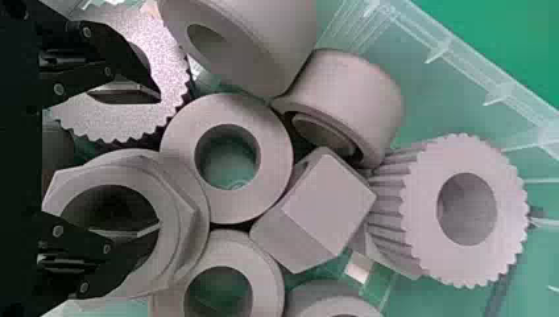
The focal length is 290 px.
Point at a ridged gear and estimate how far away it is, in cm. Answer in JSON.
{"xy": [464, 260], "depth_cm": 18.9}
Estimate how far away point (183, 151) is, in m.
0.21
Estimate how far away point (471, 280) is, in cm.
18.9
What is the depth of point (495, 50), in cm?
35.6
